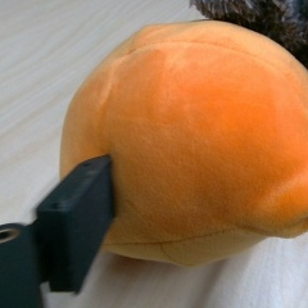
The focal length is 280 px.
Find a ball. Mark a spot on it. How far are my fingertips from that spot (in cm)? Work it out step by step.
Where the fingertips would meet: at (207, 172), depth ≈ 11.4 cm
Ball: at (198, 138), depth ≈ 7.4 cm
Ahead = object depth − fingertip depth = 7.4 − 11.4 = -4.0 cm
Right of the fingertips ≈ -0.6 cm
Down from the fingertips ≈ -1.2 cm
Straight-line distance = √(ahead² + right² + down²) = √((-4.0)² + (-0.6)² + (-1.2)²) = 4.2 cm
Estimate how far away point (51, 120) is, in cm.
22.1
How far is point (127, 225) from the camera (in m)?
0.09
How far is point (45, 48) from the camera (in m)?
0.29
